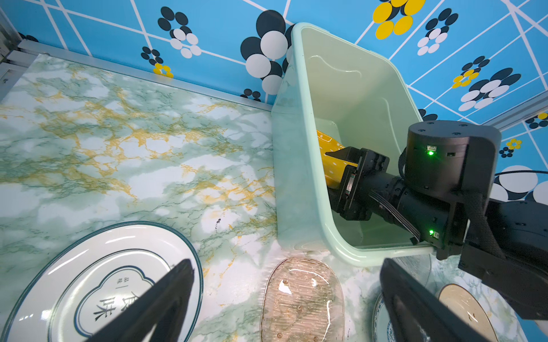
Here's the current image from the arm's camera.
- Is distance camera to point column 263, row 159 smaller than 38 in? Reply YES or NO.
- YES
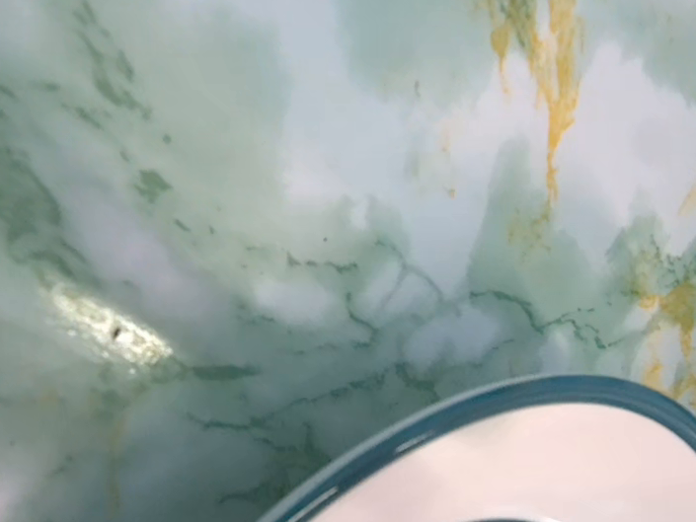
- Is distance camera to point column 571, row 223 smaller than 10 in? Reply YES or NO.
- YES
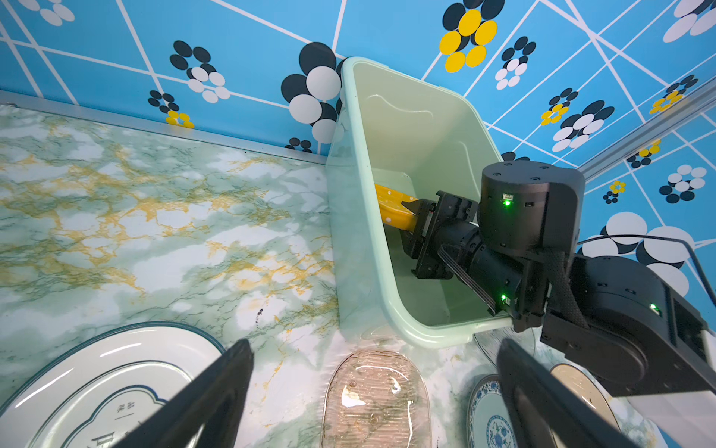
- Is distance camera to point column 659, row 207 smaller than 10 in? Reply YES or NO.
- NO
